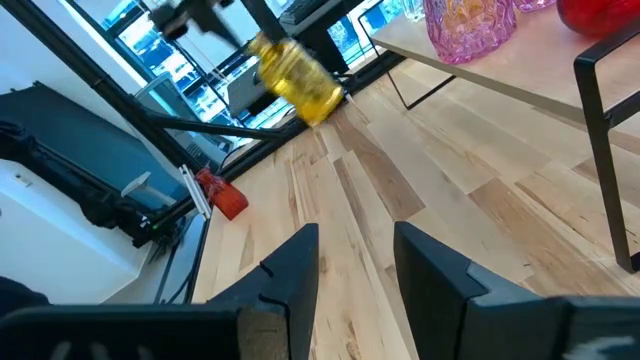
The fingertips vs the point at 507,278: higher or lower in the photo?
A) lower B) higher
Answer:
B
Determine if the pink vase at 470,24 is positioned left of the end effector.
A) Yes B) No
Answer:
B
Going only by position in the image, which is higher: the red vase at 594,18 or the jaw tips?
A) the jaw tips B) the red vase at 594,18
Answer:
B
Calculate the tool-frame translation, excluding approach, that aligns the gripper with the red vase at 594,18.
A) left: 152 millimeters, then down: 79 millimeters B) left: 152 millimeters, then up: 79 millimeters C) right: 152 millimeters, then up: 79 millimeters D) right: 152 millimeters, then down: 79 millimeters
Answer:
C
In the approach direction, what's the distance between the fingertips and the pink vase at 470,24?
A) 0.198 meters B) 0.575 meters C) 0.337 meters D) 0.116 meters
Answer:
A
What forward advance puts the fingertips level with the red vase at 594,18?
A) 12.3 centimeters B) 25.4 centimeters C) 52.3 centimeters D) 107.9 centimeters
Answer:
A
